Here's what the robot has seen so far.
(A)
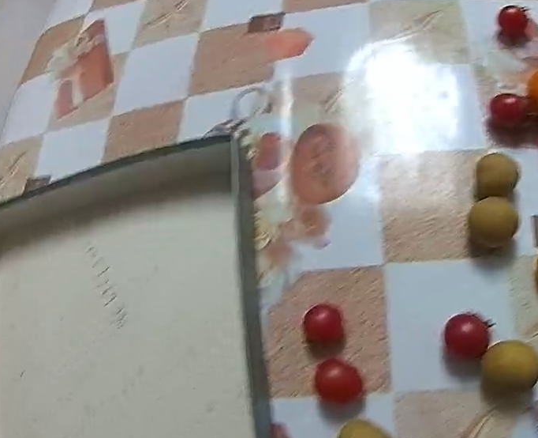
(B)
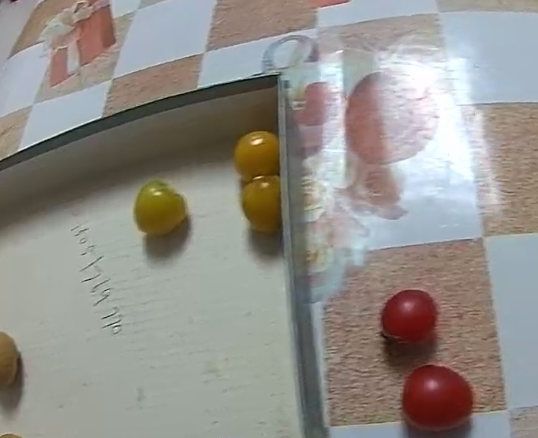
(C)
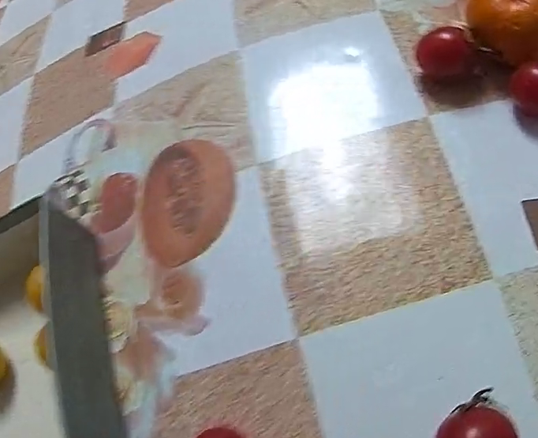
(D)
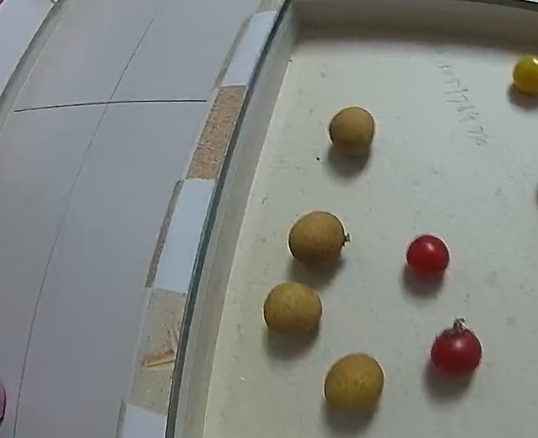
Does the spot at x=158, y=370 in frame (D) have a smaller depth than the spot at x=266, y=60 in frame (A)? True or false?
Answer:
true
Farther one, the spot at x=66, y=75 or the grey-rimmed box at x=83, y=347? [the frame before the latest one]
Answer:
the spot at x=66, y=75
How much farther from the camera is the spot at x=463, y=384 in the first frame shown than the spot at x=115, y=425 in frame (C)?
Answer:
6.4 cm
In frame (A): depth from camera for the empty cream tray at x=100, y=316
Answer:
27.6 cm
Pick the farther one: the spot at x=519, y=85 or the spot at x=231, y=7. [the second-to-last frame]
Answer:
the spot at x=231, y=7
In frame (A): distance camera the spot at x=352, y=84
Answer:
29.6 cm
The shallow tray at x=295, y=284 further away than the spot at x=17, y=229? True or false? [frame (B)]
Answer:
false
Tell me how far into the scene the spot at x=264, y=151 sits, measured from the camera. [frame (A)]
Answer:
29.3 cm
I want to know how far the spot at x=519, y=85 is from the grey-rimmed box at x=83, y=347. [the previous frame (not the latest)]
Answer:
16.9 cm
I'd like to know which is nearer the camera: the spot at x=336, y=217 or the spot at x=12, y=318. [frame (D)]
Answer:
the spot at x=336, y=217
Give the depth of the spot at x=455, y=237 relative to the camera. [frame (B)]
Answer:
17.5 cm
